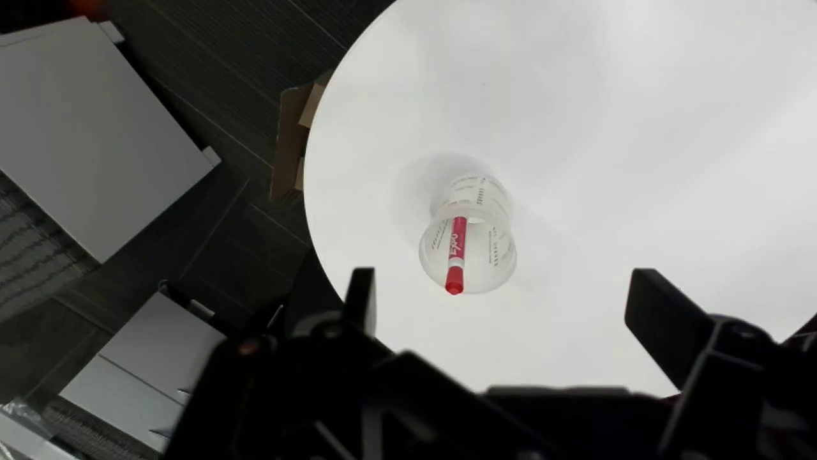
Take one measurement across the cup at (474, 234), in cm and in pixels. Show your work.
Actual size ≈ 8.5 cm
Edge pixels: (419, 243), (510, 229)
Size in the image = sqrt((510 - 419)^2 + (243 - 229)^2) = 92 px
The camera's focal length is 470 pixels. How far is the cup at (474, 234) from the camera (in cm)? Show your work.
Distance = focal length * actual size / size in the image = 470 * 8.5 / 92 = 43.4 cm
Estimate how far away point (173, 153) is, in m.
1.193
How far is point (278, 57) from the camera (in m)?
1.147
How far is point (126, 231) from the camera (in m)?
1.008
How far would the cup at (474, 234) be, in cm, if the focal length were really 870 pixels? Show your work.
Distance = focal length * actual size / size in the image = 870 * 8.5 / 92 = 80.4 cm
